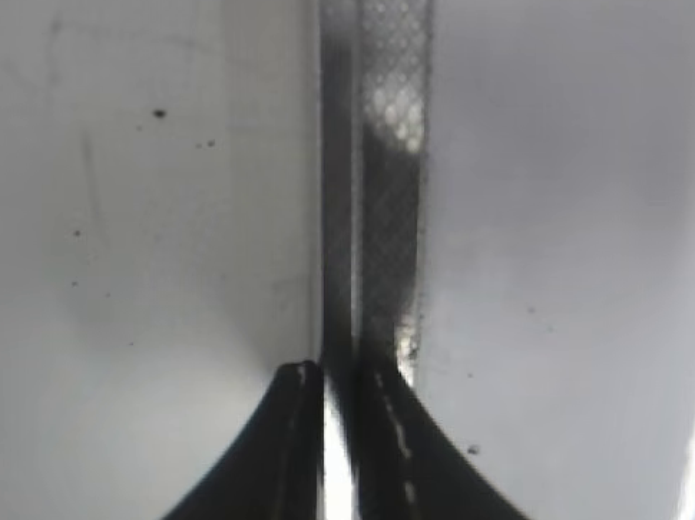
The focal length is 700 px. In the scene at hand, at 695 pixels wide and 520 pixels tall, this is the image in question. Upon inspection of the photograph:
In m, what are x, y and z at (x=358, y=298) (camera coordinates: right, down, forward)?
(0.002, 0.006, 0.119)

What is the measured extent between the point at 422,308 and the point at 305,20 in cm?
5.1

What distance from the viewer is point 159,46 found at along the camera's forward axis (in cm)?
10.4

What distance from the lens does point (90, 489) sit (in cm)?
13.5

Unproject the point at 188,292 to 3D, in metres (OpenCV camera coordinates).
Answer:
(-0.028, 0.006, 0.121)

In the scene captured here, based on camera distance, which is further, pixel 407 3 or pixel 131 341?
pixel 131 341

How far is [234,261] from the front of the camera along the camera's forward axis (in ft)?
0.394

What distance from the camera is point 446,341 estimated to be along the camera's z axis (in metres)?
0.125

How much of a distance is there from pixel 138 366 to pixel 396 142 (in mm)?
61

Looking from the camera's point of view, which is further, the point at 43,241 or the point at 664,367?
the point at 664,367

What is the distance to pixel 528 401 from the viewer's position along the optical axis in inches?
5.26

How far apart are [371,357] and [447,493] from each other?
0.043 m

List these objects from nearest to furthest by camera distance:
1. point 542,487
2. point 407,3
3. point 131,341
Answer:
point 407,3 → point 131,341 → point 542,487

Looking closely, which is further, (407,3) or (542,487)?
(542,487)

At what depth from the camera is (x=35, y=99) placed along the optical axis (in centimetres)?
10.5

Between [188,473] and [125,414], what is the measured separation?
0.017 m

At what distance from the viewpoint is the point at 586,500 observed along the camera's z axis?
147 mm

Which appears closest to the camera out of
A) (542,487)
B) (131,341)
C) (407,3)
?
(407,3)

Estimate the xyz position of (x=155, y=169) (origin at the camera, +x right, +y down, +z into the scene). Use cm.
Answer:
(-3.1, -1.5, 11.2)

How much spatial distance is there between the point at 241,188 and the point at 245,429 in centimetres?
4.0

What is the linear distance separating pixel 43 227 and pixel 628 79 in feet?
0.317

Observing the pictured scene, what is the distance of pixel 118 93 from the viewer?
107mm

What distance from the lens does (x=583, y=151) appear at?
0.115 metres
